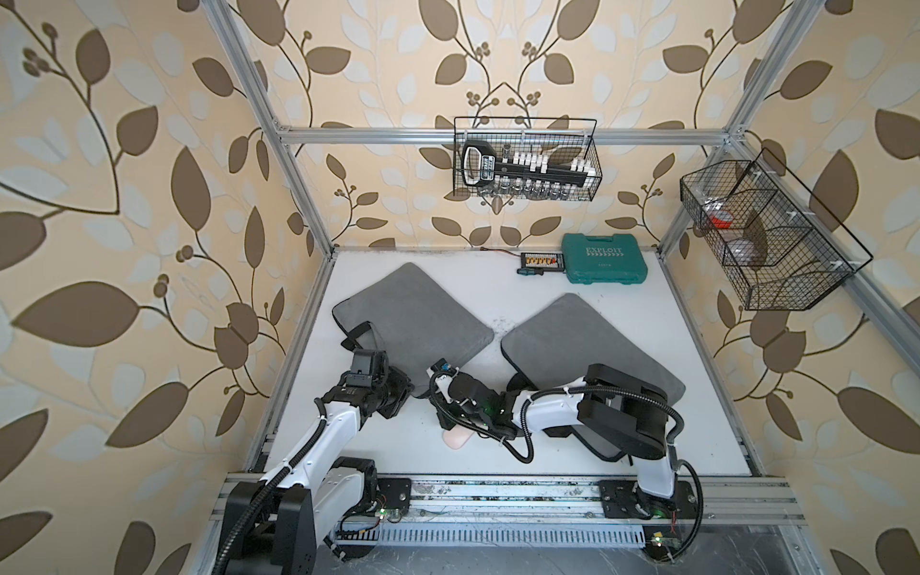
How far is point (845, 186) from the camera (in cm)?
64.3
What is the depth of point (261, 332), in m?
0.912
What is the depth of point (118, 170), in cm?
54.5
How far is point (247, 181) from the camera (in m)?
0.845
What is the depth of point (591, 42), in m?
0.787
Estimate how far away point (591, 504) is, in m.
0.761
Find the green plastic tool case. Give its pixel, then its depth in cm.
(618, 259), 114.3 cm
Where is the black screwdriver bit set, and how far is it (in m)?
(532, 263), 1.173 m
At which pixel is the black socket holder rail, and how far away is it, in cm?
(480, 167), 86.8 cm
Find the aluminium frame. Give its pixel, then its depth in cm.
(907, 342), 53.5 cm
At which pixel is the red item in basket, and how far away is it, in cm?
(720, 219), 82.3 cm
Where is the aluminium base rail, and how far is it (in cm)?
(458, 501), 76.2 cm
